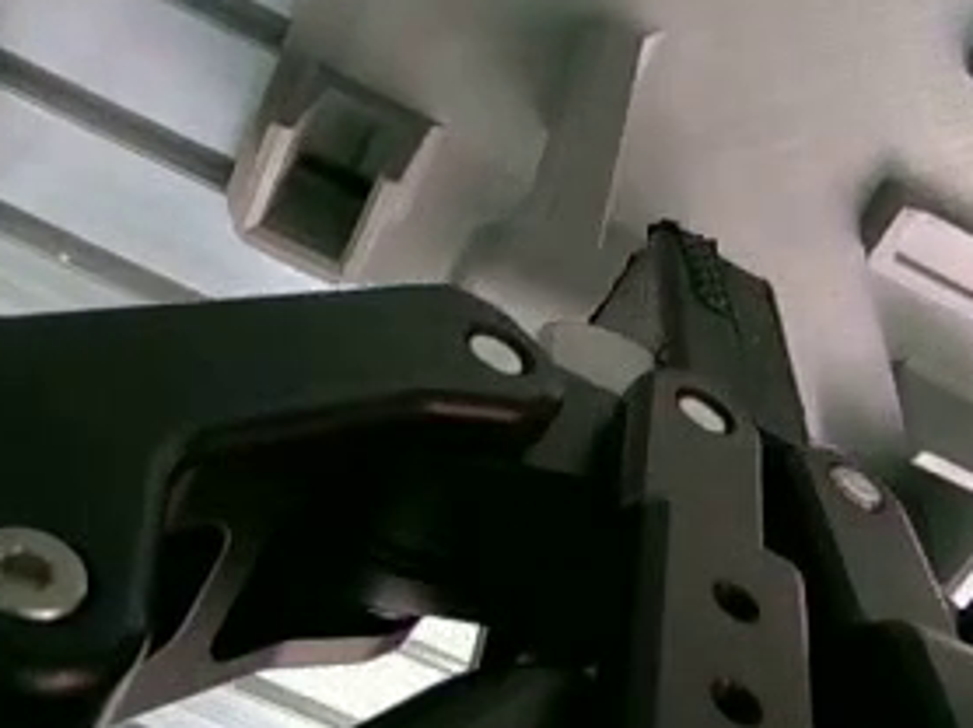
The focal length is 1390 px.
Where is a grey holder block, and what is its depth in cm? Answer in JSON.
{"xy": [330, 173], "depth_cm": 32.6}
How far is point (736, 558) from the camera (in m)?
0.102
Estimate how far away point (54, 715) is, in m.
0.073
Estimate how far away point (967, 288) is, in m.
0.328
